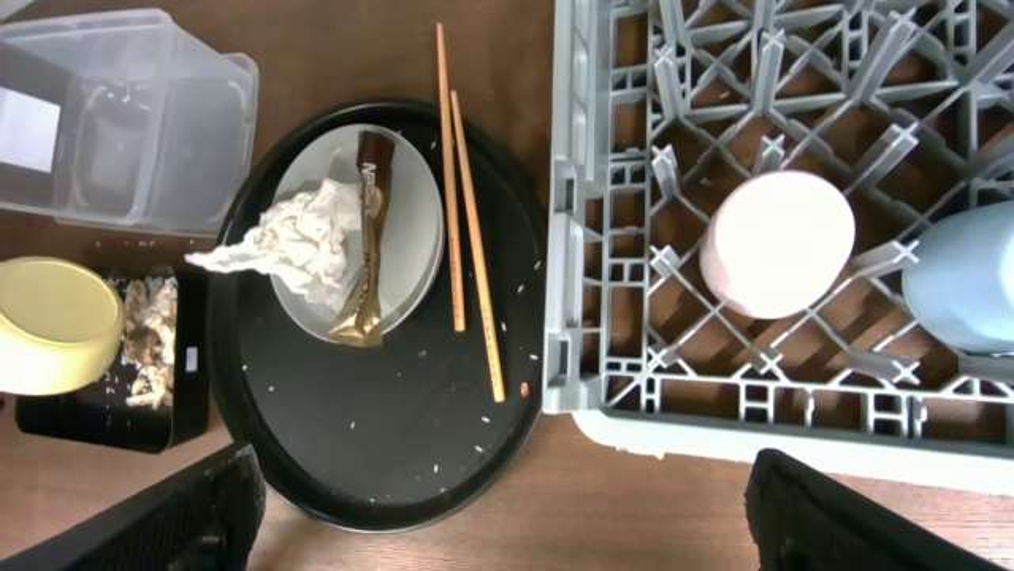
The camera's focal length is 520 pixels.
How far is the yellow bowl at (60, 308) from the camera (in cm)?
41.8
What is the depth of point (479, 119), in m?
0.42
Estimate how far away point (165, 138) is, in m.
0.43
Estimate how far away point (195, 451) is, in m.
0.52
